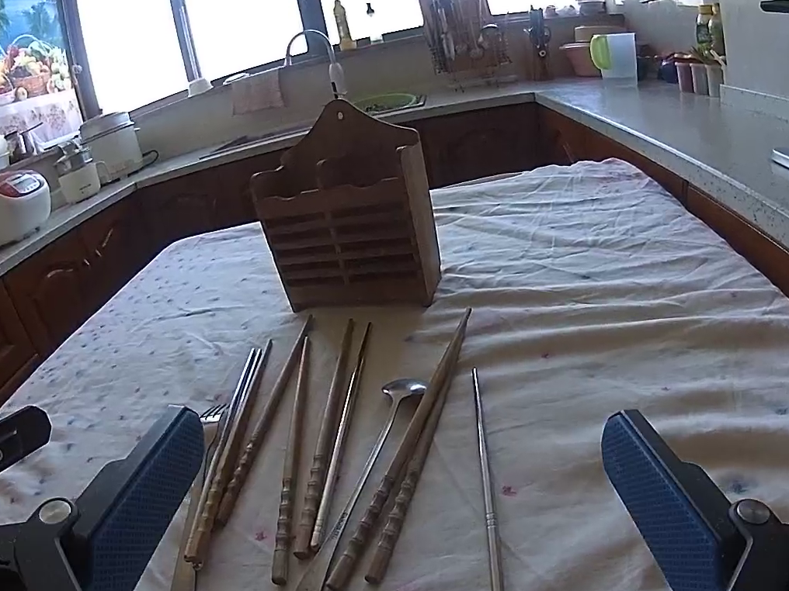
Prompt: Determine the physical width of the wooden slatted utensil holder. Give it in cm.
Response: 15.3 cm

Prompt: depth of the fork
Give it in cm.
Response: 19.4 cm

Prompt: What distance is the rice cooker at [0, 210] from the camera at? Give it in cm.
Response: 101.7 cm

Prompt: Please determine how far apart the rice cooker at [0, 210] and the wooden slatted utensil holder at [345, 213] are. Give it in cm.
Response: 127.8 cm

